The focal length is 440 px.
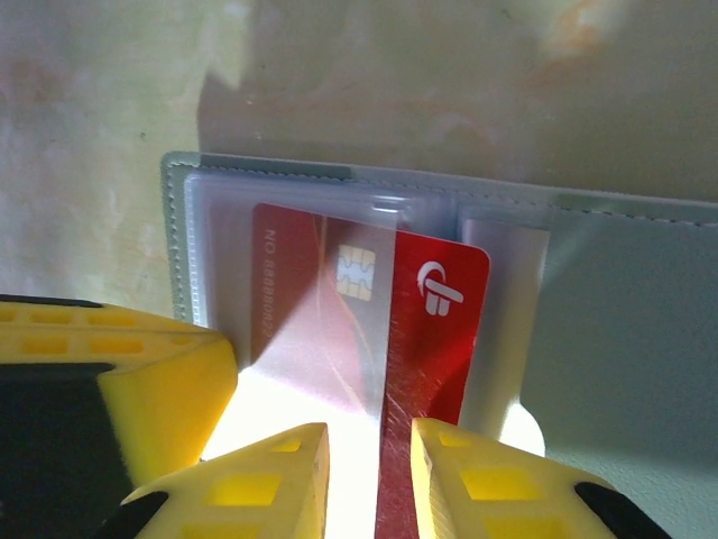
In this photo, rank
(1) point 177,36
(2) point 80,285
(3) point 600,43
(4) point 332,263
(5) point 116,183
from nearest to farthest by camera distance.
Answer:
(3) point 600,43, (4) point 332,263, (1) point 177,36, (5) point 116,183, (2) point 80,285

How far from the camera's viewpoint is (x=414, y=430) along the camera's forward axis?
85mm

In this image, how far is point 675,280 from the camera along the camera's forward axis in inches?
2.74

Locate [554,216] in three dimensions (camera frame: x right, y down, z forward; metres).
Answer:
(0.034, -0.010, 0.078)

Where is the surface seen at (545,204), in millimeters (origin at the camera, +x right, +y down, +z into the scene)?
(33, -12, 79)

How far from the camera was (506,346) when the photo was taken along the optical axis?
8.5 centimetres

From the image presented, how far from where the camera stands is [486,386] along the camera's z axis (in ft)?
0.29

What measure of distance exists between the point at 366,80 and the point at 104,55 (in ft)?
0.30

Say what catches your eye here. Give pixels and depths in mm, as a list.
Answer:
- red credit card [443,314]: 83 mm
- grey-blue card holder [628,326]: 75 mm

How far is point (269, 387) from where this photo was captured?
113mm

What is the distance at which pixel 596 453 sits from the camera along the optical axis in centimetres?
8.2

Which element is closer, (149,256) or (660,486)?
(660,486)

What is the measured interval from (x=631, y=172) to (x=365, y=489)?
8.8cm

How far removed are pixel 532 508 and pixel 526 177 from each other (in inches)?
2.21

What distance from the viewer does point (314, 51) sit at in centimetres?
9.8

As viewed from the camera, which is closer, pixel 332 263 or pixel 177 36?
pixel 332 263

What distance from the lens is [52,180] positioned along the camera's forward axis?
0.533 feet

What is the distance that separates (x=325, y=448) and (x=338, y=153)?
2.53 inches
